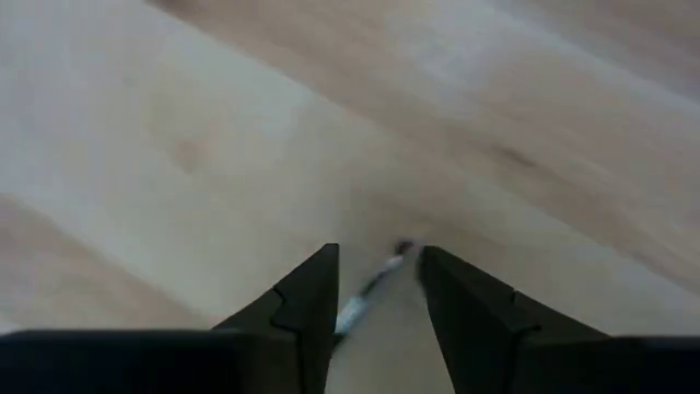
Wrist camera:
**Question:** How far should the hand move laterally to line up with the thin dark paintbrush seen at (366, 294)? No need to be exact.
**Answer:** left 5 millimetres

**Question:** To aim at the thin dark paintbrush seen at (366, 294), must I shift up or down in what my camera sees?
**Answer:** down

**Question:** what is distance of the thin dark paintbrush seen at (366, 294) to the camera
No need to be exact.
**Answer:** 120 millimetres

